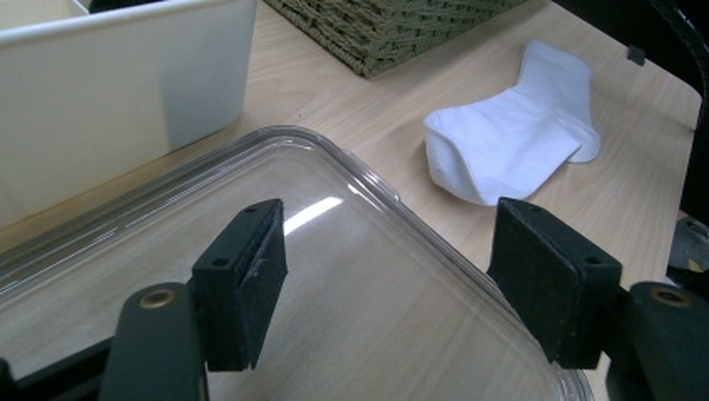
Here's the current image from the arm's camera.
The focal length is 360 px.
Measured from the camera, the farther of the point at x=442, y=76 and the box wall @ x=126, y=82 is the point at x=442, y=76.
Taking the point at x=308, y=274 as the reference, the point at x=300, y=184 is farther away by 1.0 inches.
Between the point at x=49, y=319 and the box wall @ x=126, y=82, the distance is 3.4 inches.
